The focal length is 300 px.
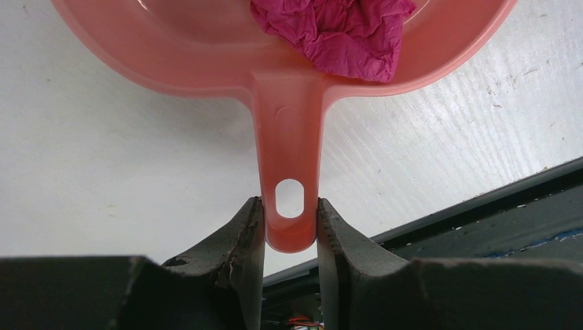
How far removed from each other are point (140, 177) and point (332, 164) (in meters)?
0.108

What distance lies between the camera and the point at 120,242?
217mm

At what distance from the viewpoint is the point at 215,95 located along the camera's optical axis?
0.336 feet

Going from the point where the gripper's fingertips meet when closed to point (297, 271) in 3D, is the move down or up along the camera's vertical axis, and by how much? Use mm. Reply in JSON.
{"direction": "down", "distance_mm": 76}

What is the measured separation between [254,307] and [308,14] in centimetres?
9.4

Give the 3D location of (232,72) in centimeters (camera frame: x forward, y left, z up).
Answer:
(10.1, 2.2, 3.2)

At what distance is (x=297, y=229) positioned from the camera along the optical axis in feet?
0.432

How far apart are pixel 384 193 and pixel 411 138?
0.145 ft

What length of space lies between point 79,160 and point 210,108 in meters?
0.083

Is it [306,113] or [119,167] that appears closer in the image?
[306,113]

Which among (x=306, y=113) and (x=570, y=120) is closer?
(x=306, y=113)

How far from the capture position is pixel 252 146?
15.2 cm

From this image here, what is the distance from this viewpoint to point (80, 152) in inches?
6.04

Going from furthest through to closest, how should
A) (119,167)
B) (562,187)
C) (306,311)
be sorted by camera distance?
(306,311), (562,187), (119,167)

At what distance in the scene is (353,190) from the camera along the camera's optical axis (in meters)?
0.179

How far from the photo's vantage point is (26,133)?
143mm

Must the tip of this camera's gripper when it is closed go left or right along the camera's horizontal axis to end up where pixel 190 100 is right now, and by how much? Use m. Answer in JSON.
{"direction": "left", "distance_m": 0.045}

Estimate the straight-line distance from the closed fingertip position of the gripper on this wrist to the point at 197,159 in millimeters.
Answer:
56

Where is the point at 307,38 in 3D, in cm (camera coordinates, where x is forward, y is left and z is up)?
(9.4, -0.4, 4.1)

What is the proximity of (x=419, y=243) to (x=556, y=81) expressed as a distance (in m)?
0.146

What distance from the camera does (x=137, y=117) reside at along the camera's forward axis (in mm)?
138

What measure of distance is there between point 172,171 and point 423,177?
0.466 feet

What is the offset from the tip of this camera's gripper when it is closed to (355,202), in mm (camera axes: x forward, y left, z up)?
(39, -39, -3)

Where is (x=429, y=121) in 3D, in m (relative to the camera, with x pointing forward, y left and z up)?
(0.143, -0.064, 0.022)

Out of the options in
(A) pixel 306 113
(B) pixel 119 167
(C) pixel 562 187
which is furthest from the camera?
(C) pixel 562 187

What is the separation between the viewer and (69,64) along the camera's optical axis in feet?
0.389

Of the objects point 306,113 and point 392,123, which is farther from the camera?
point 392,123
